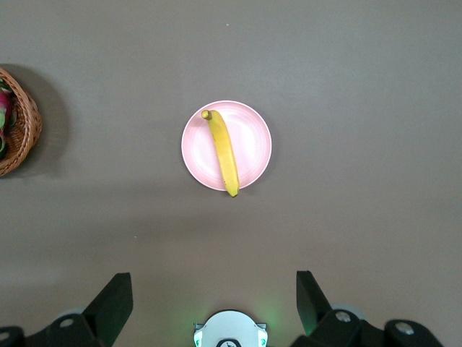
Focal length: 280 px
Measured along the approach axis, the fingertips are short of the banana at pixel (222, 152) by 434 mm.
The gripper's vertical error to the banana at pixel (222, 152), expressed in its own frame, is 57 mm up.
